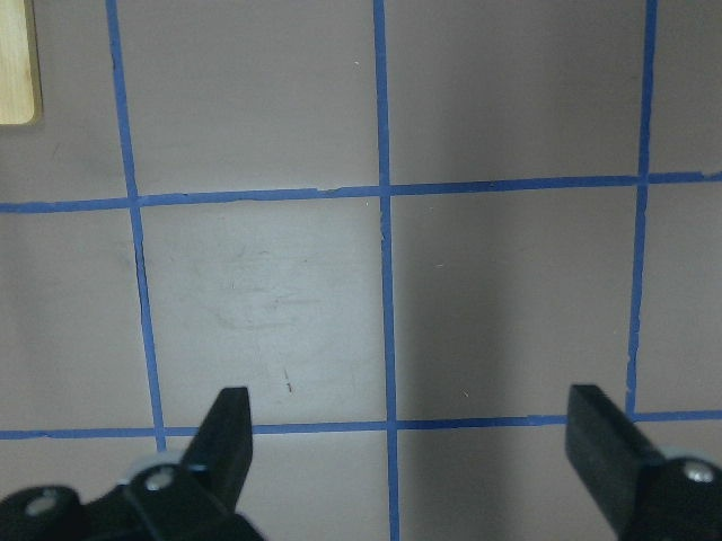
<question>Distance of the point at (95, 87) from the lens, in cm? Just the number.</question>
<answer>48.1</answer>
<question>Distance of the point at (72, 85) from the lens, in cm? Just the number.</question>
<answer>48.1</answer>
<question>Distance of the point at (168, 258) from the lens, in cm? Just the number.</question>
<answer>50.9</answer>
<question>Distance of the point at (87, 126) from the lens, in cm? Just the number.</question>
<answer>48.8</answer>
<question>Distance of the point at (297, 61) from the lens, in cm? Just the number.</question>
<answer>47.4</answer>
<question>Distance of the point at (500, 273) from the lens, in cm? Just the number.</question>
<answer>50.6</answer>
